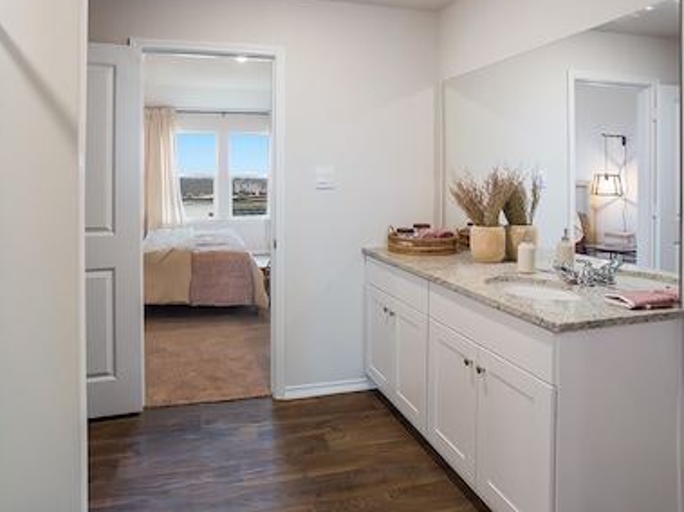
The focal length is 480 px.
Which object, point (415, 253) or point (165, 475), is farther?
point (415, 253)

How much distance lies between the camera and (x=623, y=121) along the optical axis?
195cm

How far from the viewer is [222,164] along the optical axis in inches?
303

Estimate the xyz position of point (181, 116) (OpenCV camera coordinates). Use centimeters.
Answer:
(-255, -220, 736)

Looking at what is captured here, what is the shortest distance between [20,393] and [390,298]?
1.79 meters

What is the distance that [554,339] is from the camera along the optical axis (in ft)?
4.99

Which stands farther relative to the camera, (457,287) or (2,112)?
(457,287)

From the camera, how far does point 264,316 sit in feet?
15.2

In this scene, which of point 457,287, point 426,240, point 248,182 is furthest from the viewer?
point 248,182

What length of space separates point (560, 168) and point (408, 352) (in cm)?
113

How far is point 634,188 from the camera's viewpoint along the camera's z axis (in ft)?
6.40

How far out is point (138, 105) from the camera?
2531 mm

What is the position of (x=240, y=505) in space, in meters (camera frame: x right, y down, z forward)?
(-0.41, 0.98, 1.90)

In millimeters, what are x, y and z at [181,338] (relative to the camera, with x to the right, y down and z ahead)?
(-1356, 685, 3948)

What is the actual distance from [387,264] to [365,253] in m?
0.31

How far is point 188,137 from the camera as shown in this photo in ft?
24.7

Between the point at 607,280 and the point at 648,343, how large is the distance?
1.41 ft

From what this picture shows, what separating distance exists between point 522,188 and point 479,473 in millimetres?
1391

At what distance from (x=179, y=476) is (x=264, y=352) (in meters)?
1.60

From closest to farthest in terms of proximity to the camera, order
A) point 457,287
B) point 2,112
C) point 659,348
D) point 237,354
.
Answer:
point 2,112 → point 659,348 → point 457,287 → point 237,354

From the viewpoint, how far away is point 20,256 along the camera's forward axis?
1.46m

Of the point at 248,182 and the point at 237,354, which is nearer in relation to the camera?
the point at 237,354

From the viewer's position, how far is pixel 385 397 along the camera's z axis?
9.60ft
